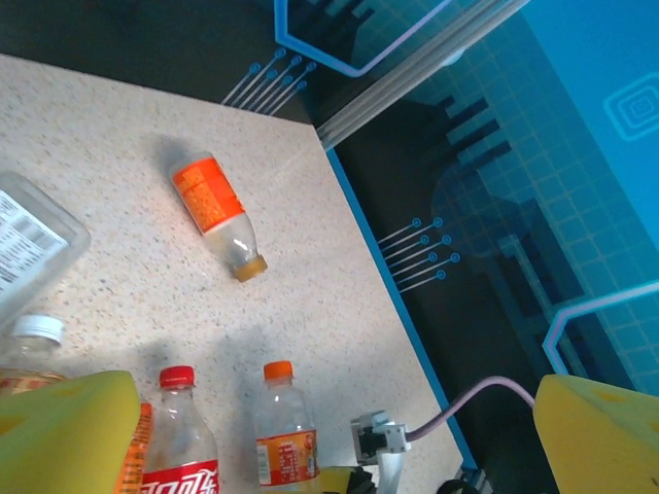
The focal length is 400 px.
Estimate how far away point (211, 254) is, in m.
0.49
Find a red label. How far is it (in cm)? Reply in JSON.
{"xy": [198, 478], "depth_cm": 30.8}
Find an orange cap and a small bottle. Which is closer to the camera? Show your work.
Orange cap: pixel (280, 369), depth ≈ 41.1 cm
Small bottle: pixel (286, 450), depth ≈ 36.3 cm
Depths: 36.3 < 41.1
Closer to the camera: small bottle
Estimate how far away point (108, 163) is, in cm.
43.7
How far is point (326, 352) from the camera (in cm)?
56.8
